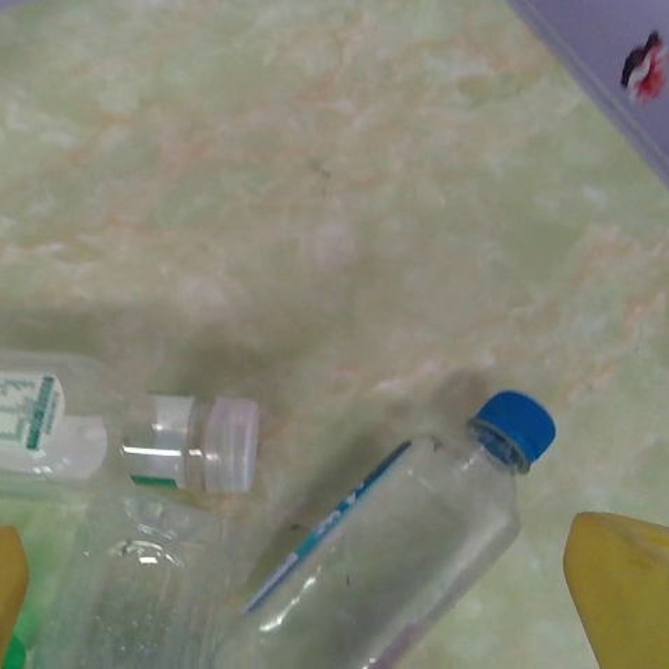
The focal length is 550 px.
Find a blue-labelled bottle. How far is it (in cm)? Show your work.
Location: (424, 526)
Edge pixels: (343, 501), (449, 608)
Span in the image = sqrt((449 - 343)**2 + (608 - 501)**2) = 151 px
Actual span ~ 5.3 cm
Distance = focal length * actual span / span in the image = 550 * 5.3 / 151 = 19.3 cm
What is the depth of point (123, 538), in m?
0.189
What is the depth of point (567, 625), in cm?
23.0
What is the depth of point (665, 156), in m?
0.379
